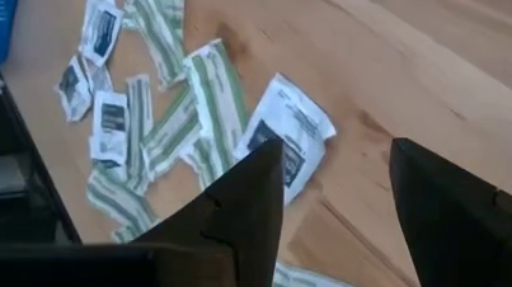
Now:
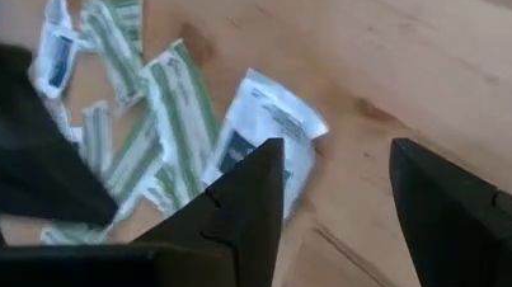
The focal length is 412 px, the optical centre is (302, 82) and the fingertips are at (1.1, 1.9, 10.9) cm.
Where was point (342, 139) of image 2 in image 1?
[346, 140]
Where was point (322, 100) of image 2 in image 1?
[333, 109]
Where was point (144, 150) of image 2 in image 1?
[182, 122]
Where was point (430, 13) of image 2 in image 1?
[419, 57]
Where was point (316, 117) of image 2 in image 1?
[328, 121]
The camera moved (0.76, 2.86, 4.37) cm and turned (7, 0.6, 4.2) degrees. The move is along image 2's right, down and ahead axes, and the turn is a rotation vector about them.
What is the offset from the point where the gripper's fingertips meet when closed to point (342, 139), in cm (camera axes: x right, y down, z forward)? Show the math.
Match in image 1: (346, 140)
Lens distortion: small
Without the rotation = (346, 140) rotated by (-7, -0.6, -4.2) degrees = (349, 189)
Shift in y = 189 - 139 = 50 px
Pixels from centre = 189 - 82 = 107 px
Depth = (focal length * move down - pixels from centre * move ahead) / shift = (412 * 2.86 - 107 * 4.37) / 50 = (1178.32 - 467.59) / 50 = 710.73 / 50 = 14.2 cm
Right of the camera = (x - centre x) * depth / focal length = (342 - 302) * 14.2 / 412 = 1.4 cm
Down from the camera = (y - centre y) * depth / focal length = (139 - 82) * 14.2 / 412 = 2.0 cm
From the fingertips = (right, down, depth) - fingertips = (1.4, 2.0, 14.2) - (1.1, 1.9, 10.9) = (0.3, 0.1, 3.3) cm
Would the fingertips close on that exact spot? no
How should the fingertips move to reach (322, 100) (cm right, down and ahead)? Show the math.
Match in image 1: (333, 109)
Lens distortion: small
Without the rotation = (333, 109) rotated by (-7, -0.6, -4.2) degrees = (333, 158)
Shift in y = 158 - 100 = 58 px
Pixels from centre = 158 - 82 = 76 px
Depth = (focal length * move down - pixels from centre * move ahead) / shift = (412 * 2.86 - 76 * 4.37) / 58 = (1178.32 - 332.12) / 58 = 846.2 / 58 = 14.6 cm
Right of the camera = (x - centre x) * depth / focal length = (322 - 302) * 14.6 / 412 = 0.7 cm
Down from the camera = (y - centre y) * depth / focal length = (100 - 82) * 14.6 / 412 = 0.6 cm
From the fingertips = (right, down, depth) - fingertips = (0.7, 0.6, 14.6) - (1.1, 1.9, 10.9) = (-0.4, -1.3, 3.7) cm
Would the fingertips close on that exact spot? no
